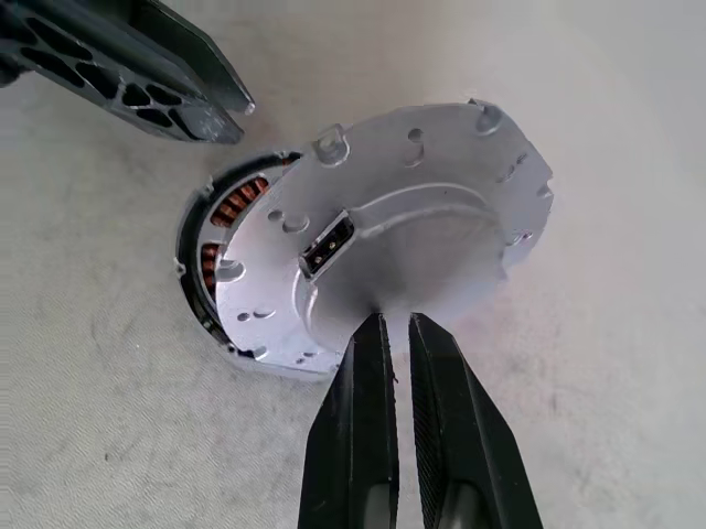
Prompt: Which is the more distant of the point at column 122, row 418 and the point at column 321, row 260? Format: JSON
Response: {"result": "point at column 122, row 418"}

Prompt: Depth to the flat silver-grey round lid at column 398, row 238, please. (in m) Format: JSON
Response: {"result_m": 0.092}

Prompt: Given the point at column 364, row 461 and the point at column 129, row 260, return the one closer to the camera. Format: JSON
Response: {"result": "point at column 364, row 461"}

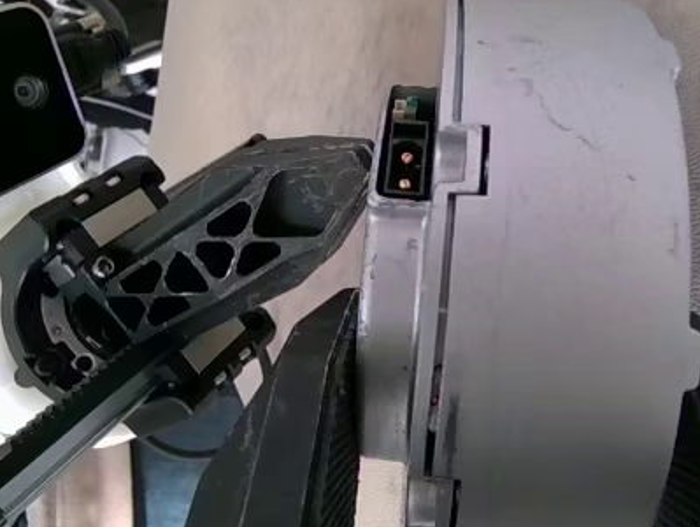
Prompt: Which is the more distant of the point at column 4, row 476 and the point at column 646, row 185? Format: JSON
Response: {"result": "point at column 4, row 476"}

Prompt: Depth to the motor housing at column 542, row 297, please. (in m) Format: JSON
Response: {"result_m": 0.067}

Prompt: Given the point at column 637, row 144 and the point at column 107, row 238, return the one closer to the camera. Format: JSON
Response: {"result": "point at column 637, row 144"}

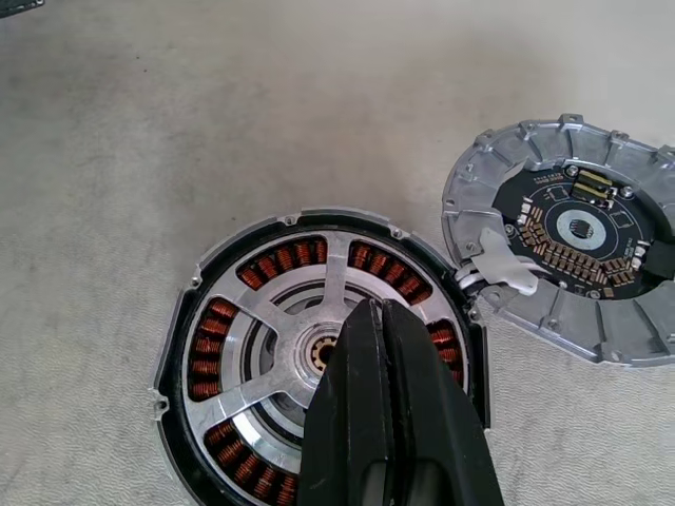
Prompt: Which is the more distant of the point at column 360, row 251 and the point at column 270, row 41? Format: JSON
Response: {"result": "point at column 270, row 41"}

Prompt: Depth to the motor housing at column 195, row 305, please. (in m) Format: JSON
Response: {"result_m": 0.104}

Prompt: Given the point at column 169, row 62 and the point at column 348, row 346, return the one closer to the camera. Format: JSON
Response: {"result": "point at column 348, row 346"}

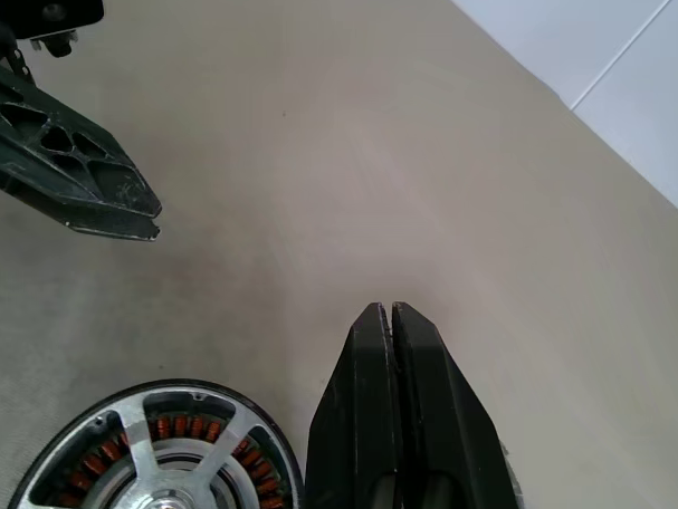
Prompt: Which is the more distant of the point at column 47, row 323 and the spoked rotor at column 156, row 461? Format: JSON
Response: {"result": "point at column 47, row 323"}

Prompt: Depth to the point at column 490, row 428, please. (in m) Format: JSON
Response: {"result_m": 0.069}

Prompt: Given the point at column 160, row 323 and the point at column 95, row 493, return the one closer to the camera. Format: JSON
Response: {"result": "point at column 95, row 493"}

